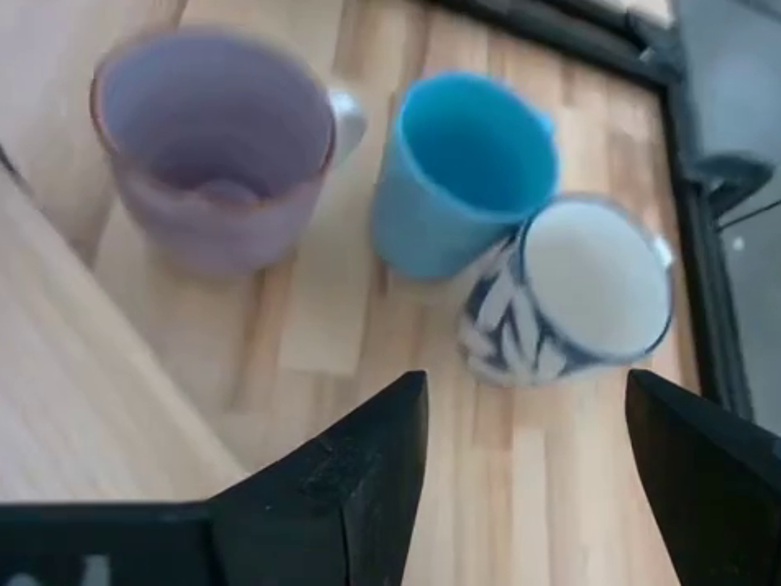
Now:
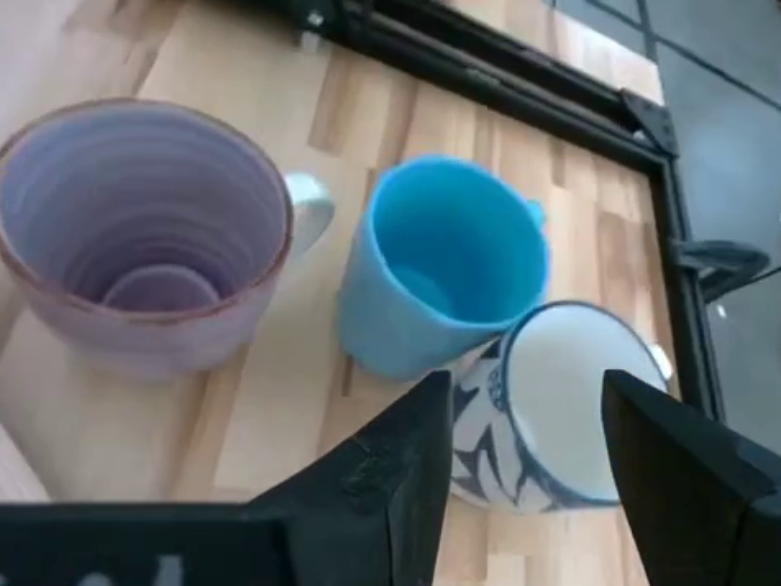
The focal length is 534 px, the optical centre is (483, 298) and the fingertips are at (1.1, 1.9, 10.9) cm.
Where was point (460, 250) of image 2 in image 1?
[478, 159]
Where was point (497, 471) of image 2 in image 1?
[518, 342]
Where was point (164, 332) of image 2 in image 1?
[230, 220]
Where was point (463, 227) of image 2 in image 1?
[480, 133]
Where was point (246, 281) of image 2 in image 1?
[298, 179]
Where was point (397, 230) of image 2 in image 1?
[424, 135]
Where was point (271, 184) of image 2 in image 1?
[313, 94]
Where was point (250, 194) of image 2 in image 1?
[294, 108]
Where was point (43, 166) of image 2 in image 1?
[133, 81]
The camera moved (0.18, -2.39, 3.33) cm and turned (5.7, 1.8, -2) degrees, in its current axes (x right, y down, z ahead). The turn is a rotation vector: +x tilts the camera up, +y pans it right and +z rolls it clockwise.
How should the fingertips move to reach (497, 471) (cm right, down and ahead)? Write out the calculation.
In image 1: (518, 342)
Lens distortion: small
Corrected for the turn = (518, 342) rotated by (-5.7, -1.8, 2) degrees = (499, 397)
Disparity in y = 397 − 471 = -74 px
Pixels from centre = 397 − 298 = 99 px
Depth = (focal length × move down − pixels from centre × move ahead) ÷ disparity = (534 × (-2.39) − 99 × 3.33) ÷ (-74) = (-1276.26 − 329.67) ÷ (-74) = -1605.93 ÷ (-74) = 21.7 cm
Right of the camera = (x − centre x) × depth ÷ focal length = (497 − 483) × 21.7 ÷ 534 = 0.6 cm
Down from the camera = (y − centre y) × depth ÷ focal length = (471 − 298) × 21.7 ÷ 534 = 7.0 cm
From the fingertips = (right, down, depth) − fingertips = (0.6, 7.0, 21.7) − (1.1, 1.9, 10.9) = (-0.5, 5.1, 10.8) cm
Would closing now pinch that exact spot? no
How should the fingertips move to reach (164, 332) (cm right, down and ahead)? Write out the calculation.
In image 1: (230, 220)
Lens distortion: small
Corrected for the turn = (230, 220) rotated by (-5.7, -1.8, 2) degrees = (214, 264)
Disparity in y = 264 − 332 = -68 px
Pixels from centre = 264 − 298 = -34 px
Depth = (focal length × move down − pixels from centre × move ahead) ÷ disparity = (534 × (-2.39) − (-34) × 3.33) ÷ (-68) = (-1276.26 − (-113.22)) ÷ (-68) = -1163.04 ÷ (-68) = 17.1 cm
Right of the camera = (x − centre x) × depth ÷ focal length = (164 − 483) × 17.1 ÷ 534 = -10.2 cm
Down from the camera = (y − centre y) × depth ÷ focal length = (332 − 298) × 17.1 ÷ 534 = 1.1 cm
From the fingertips = (right, down, depth) − fingertips = (-10.2, 1.1, 17.1) − (1.1, 1.9, 10.9) = (-11.3, -0.8, 6.2) cm
Would closing now pinch that exact spot? no
